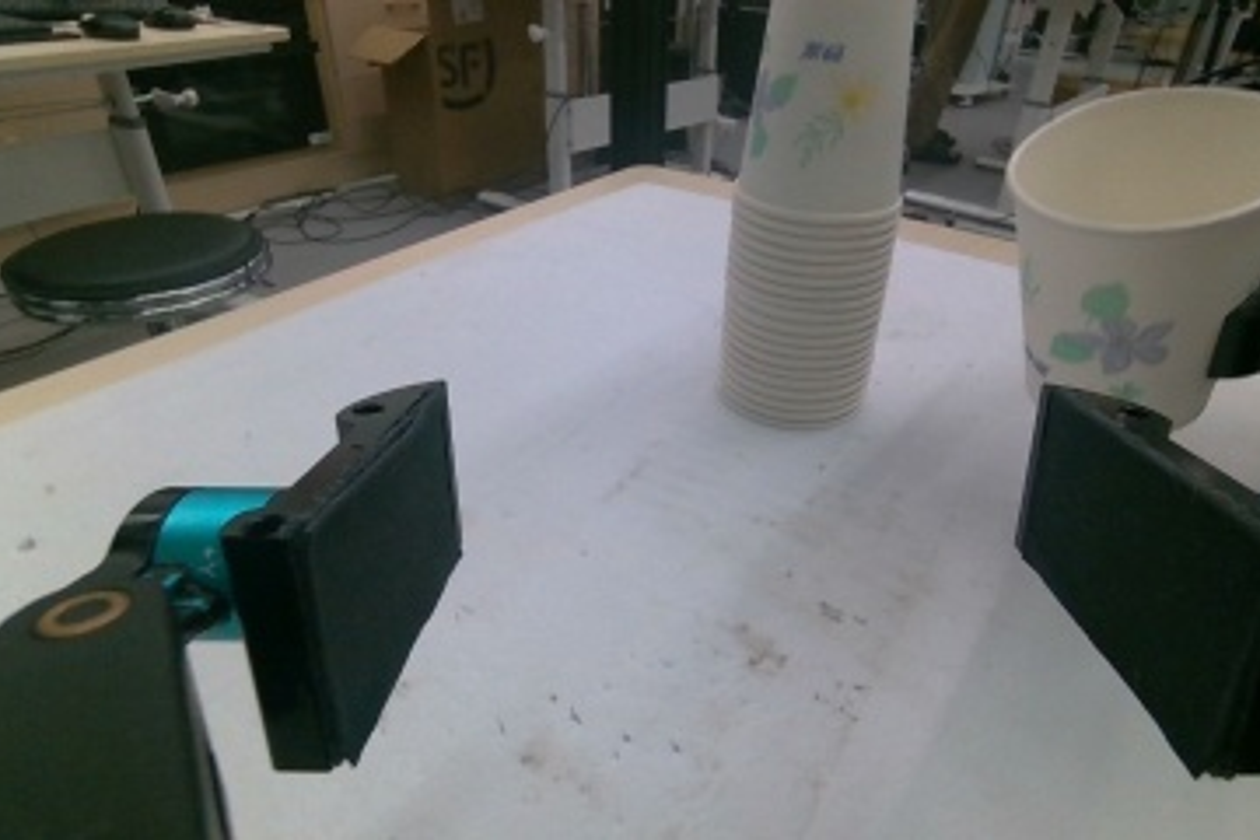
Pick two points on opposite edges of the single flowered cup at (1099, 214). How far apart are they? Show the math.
Actual span ≈ 6.9 cm
Edges: (1009, 171), (1255, 290)
Span in pixels = √((1255 − 1009)² + (290 − 171)²) = 273 px
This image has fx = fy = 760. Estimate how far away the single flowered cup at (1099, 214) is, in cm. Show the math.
Distance = focal length × actual span / span in pixels = 760 × 6.9 / 273 = 19.2 cm
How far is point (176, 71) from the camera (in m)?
2.198
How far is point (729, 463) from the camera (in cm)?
32.8
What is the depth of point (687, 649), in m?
0.242
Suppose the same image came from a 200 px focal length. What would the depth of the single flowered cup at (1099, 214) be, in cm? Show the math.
Distance = focal length × actual span / span in pixels = 200 × 6.9 / 273 = 5.1 cm
